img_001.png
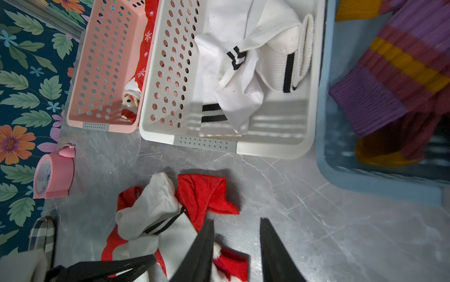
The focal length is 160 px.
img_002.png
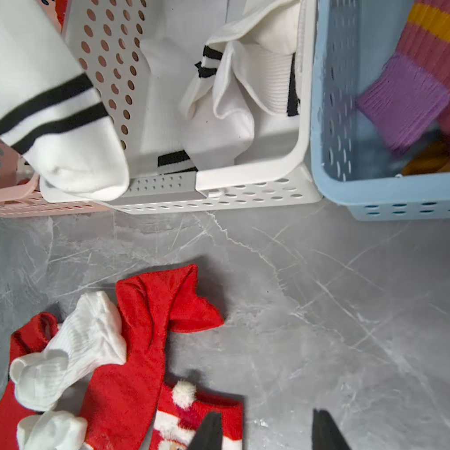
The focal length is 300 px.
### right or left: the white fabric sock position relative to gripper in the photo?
left

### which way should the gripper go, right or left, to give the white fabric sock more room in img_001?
right

